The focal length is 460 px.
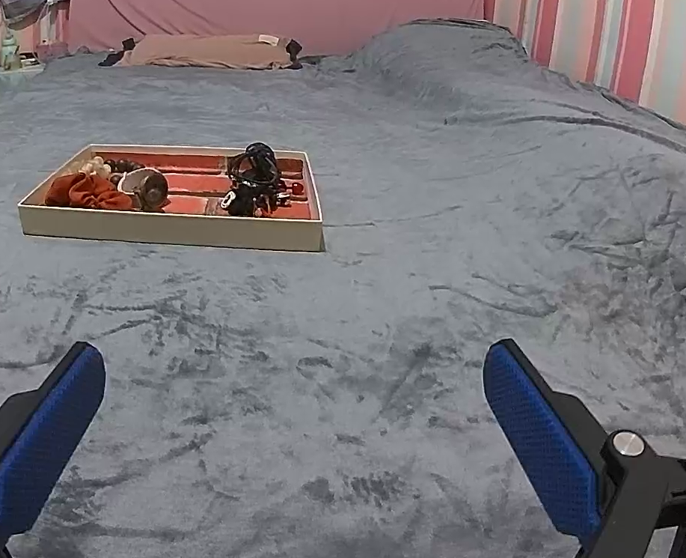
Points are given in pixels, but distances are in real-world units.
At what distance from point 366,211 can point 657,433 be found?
421 mm

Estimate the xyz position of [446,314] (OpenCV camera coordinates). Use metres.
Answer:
(0.091, 0.033, 0.401)

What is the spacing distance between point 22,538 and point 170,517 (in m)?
0.082

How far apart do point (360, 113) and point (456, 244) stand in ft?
2.200

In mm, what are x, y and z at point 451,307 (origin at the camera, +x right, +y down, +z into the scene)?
(98, 27, 411)

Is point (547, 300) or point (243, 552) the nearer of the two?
point (243, 552)

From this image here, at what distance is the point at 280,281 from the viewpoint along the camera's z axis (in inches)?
16.34

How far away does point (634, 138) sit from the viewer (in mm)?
635

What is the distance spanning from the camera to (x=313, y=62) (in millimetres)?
1786

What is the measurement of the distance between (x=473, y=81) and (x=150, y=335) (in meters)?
1.017

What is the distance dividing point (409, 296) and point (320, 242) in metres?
0.112

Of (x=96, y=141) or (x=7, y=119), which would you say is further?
(x=7, y=119)

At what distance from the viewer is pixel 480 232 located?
1.776 ft

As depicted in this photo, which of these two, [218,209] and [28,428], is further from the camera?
[218,209]

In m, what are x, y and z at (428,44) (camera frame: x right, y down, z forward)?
(0.350, -0.884, 1.600)

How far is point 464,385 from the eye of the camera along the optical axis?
0.336 m

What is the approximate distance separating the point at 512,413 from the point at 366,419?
204 mm

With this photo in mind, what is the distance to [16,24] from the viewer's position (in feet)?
5.330

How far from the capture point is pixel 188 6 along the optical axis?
5.586ft

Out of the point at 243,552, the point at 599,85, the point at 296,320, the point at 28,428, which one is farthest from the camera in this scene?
the point at 599,85

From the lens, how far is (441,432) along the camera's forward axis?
0.295 metres

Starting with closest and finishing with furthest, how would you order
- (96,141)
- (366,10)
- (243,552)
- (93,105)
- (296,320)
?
(243,552) → (296,320) → (96,141) → (93,105) → (366,10)

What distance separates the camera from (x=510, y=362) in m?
0.108
